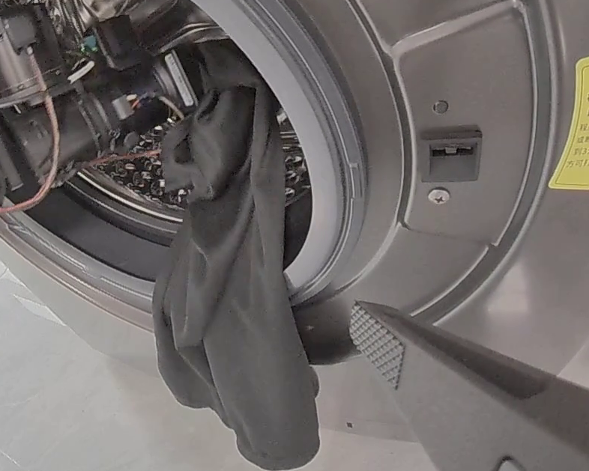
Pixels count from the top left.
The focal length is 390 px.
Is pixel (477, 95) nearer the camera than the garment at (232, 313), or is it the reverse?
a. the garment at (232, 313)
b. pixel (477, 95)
b.
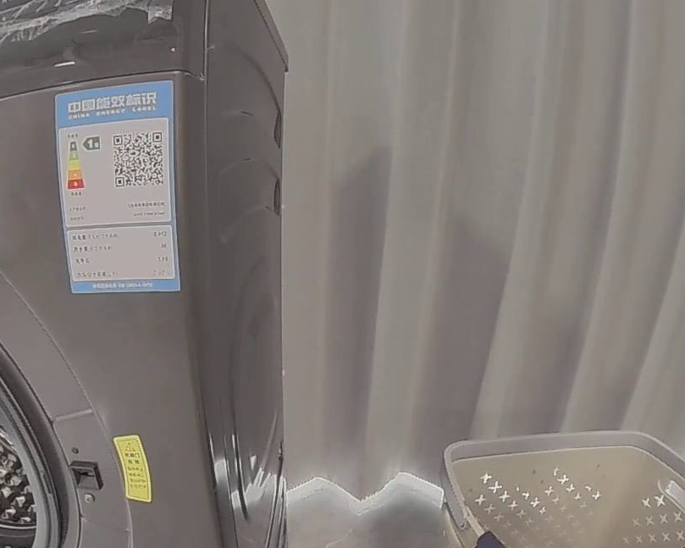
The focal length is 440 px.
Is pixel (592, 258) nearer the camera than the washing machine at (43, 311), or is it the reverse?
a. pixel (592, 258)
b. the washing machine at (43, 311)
b.
